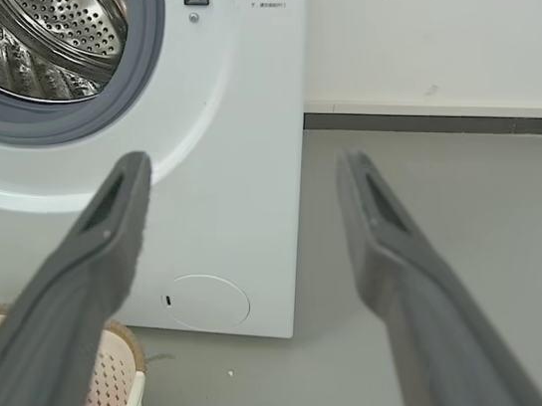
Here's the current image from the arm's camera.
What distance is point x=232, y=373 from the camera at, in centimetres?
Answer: 68.4
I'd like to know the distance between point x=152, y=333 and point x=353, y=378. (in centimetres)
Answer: 28.2
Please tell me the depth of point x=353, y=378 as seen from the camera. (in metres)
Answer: 0.682
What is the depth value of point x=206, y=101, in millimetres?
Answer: 478
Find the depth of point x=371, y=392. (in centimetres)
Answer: 67.0
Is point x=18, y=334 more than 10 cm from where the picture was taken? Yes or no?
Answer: no
